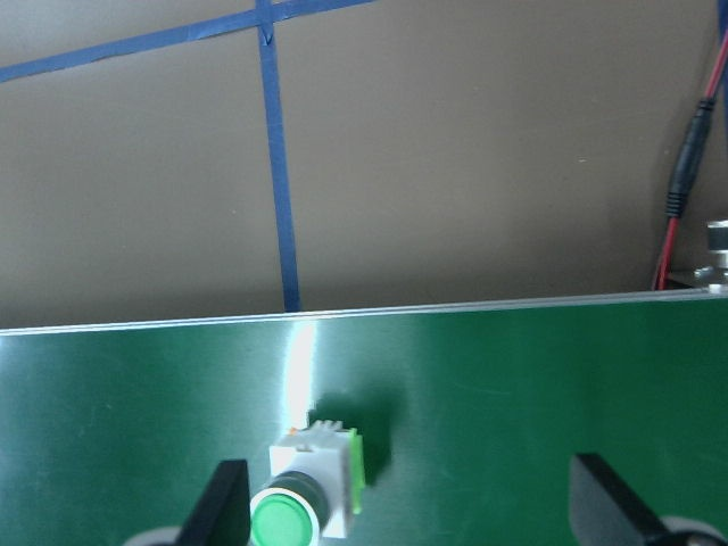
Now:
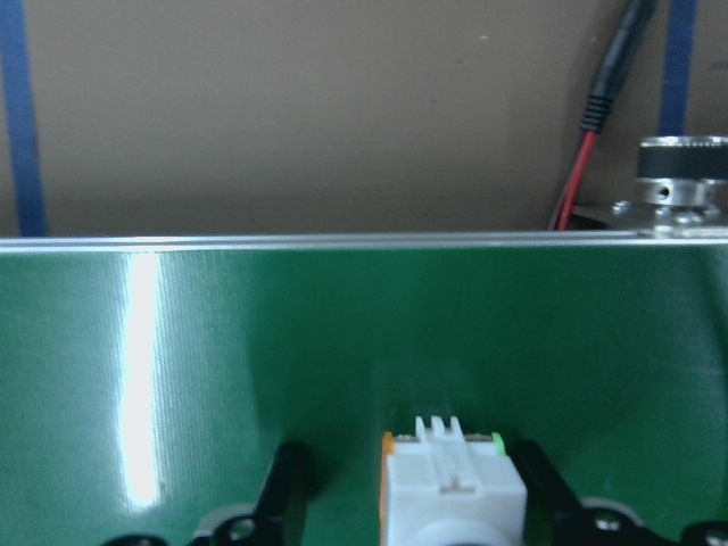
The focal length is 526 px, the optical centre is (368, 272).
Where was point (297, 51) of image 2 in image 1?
[454, 184]
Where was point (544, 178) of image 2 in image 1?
[641, 253]
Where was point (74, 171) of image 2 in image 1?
[316, 270]
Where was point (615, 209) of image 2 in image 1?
[696, 274]
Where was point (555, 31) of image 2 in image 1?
[637, 150]
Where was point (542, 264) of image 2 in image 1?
[626, 313]
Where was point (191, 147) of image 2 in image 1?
[388, 250]
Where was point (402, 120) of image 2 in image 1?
[528, 221]
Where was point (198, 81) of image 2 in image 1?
[391, 209]
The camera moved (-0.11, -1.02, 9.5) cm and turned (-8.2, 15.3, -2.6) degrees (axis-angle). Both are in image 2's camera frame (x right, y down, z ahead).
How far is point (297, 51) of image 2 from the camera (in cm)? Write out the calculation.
Same point in image 1: (454, 184)
Lens distortion: small
With the camera's turn undone = (454, 184) rotated by (8.2, -15.3, 2.6) degrees = (319, 106)
Shift in y = 106 - 51 = 55 px
Pixels from centre = 106 - 272 = -166 px
Depth = (focal length * move down - pixels from centre * move ahead) / shift = (526 * (-1.02) - (-166) * 9.5) / 55 = (-536.52 - (-1577)) / 55 = 1040.48 / 55 = 18.9 cm
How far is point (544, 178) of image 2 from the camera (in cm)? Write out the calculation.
Same point in image 1: (641, 253)
Lens distortion: small
With the camera's turn undone = (641, 253) rotated by (8.2, -15.3, 2.6) degrees = (485, 190)
Shift in x = 485 - 544 = -59 px
Pixels from centre = 485 - 368 = 117 px
Depth = (focal length * move right - pixels from centre * move ahead) / shift = (526 * (-0.11) - 117 * 9.5) / (-59) = (-57.86 - 1111.5) / (-59) = -1169.36 / (-59) = 19.8 cm
